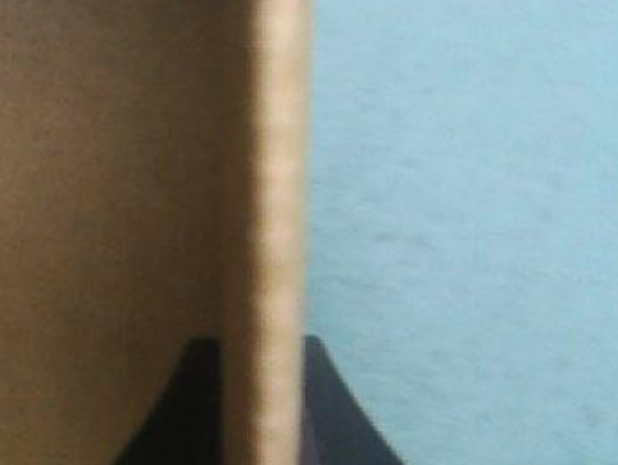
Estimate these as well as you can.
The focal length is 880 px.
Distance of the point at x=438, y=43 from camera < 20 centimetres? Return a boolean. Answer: false
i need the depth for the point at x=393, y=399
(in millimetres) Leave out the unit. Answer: 253
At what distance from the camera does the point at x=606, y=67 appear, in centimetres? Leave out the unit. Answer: 26.2
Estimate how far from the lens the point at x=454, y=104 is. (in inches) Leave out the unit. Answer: 10.0
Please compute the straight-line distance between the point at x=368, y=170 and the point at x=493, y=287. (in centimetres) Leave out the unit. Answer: 4.8
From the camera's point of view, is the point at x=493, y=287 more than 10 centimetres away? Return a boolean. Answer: true
